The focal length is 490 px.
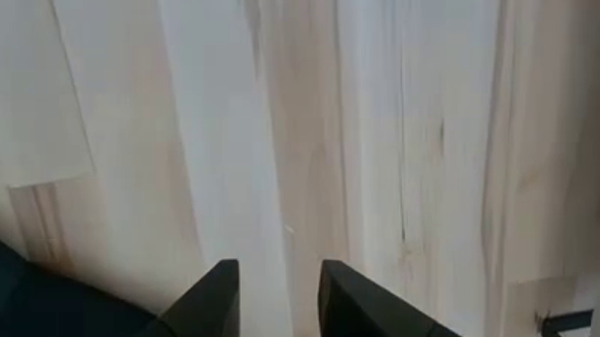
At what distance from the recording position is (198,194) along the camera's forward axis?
0.244 metres

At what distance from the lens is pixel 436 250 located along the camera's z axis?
0.288 metres

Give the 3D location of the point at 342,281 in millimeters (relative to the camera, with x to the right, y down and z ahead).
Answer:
(8, 21, 92)

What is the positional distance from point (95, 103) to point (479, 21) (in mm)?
185

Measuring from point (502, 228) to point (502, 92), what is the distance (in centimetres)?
7.9

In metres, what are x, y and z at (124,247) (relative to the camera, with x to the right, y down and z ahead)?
(-0.091, 0.040, 0.243)

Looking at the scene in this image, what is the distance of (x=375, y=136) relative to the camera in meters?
0.257

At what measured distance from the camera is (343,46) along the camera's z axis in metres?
0.239

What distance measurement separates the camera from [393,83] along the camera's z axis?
0.823 ft

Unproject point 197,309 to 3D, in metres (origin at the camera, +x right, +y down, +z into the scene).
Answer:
(-0.016, 0.023, 0.076)

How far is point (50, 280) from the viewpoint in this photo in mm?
230

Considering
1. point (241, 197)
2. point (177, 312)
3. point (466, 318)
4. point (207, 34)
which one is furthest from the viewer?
point (466, 318)

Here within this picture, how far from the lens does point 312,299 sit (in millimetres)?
279

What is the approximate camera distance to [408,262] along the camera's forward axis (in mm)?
287

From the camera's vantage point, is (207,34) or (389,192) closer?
(207,34)

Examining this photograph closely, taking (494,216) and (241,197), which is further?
(494,216)

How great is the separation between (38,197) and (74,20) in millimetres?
86

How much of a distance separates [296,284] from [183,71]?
131mm

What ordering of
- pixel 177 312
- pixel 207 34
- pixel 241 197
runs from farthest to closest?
pixel 241 197 > pixel 207 34 > pixel 177 312

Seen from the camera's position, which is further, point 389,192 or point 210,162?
point 389,192

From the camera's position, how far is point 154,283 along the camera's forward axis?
0.253m

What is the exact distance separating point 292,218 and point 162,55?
105mm

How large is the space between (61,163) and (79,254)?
0.161 feet
